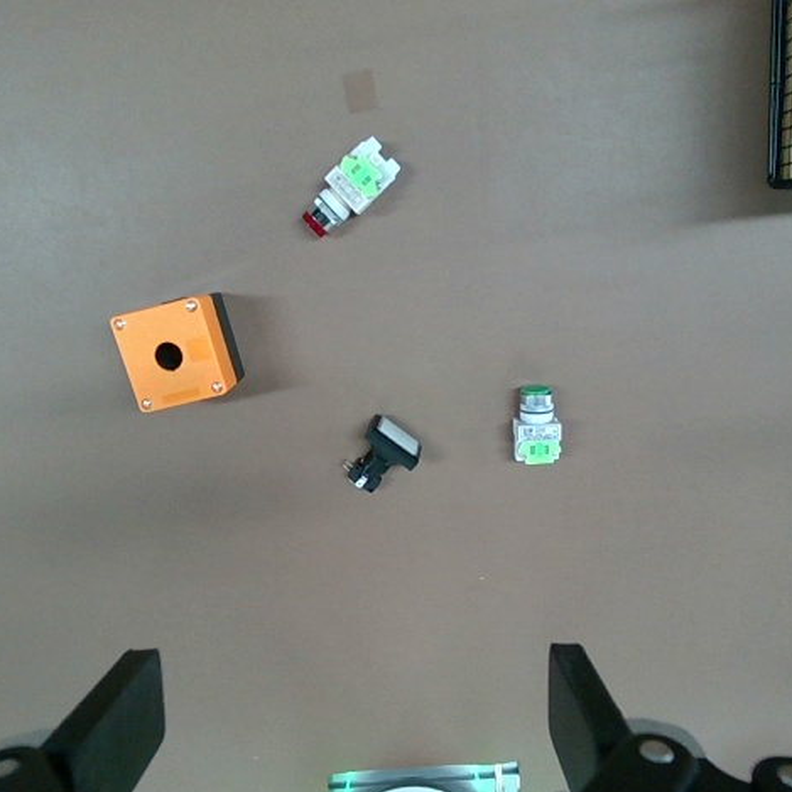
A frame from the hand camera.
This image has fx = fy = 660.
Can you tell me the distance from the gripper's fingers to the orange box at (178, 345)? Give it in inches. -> 15.3
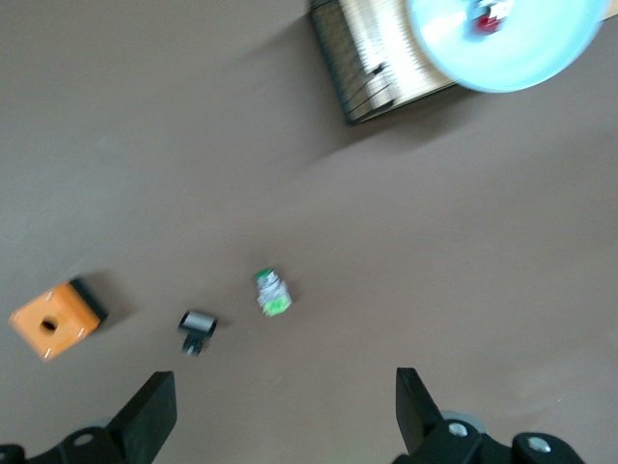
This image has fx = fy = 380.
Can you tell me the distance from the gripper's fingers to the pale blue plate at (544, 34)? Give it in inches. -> 15.7
